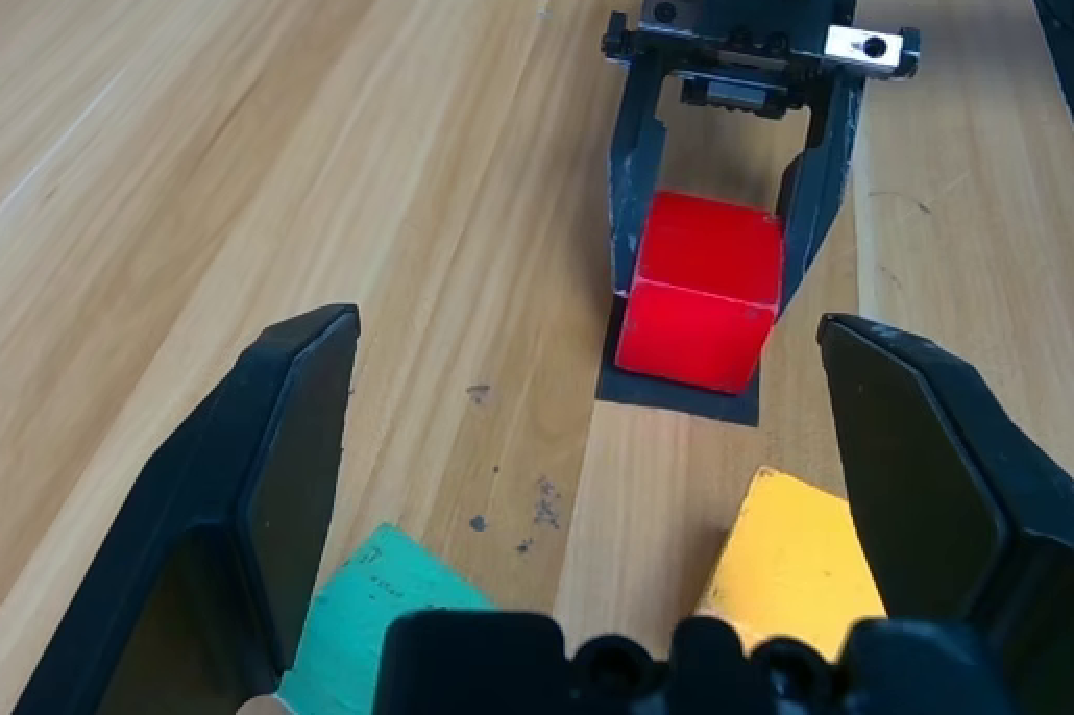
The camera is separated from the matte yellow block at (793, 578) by 18 cm.
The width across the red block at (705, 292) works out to 4 cm.
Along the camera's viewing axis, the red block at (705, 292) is 23 cm out.
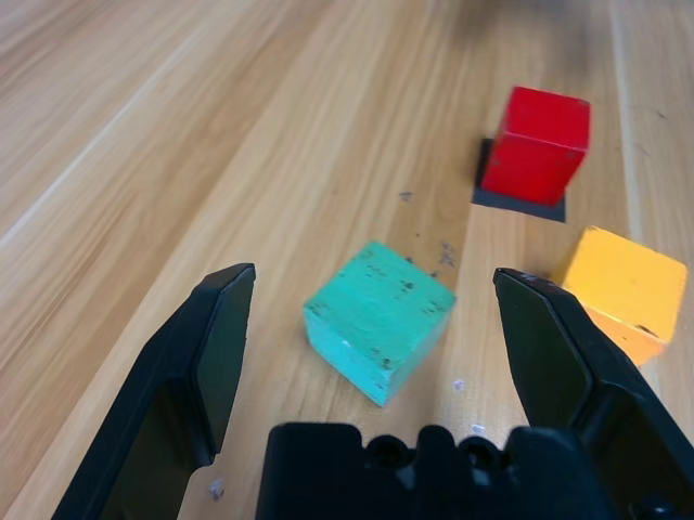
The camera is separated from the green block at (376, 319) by 15 cm.
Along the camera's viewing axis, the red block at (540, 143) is 20 cm out.
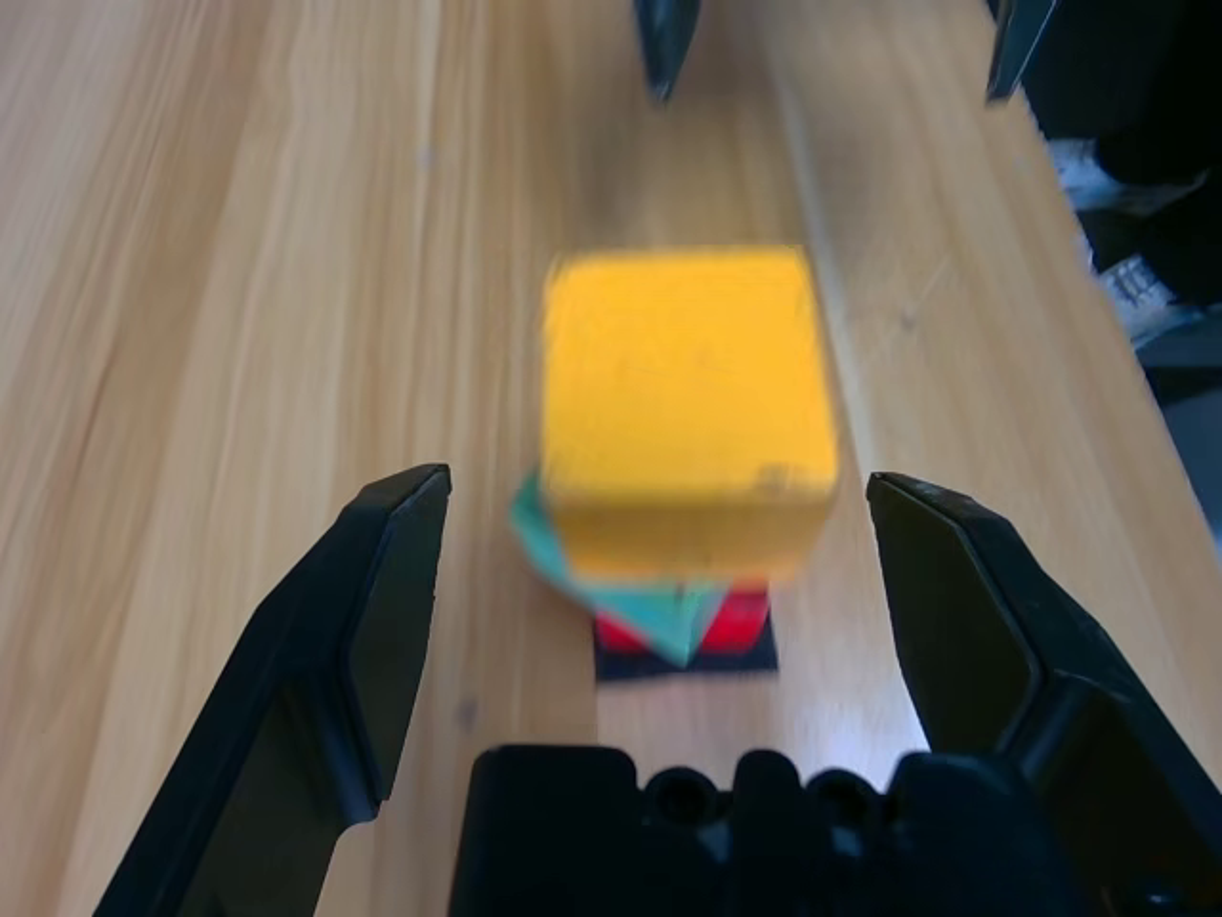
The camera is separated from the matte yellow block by 10 cm.
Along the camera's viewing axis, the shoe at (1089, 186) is 121 cm out.
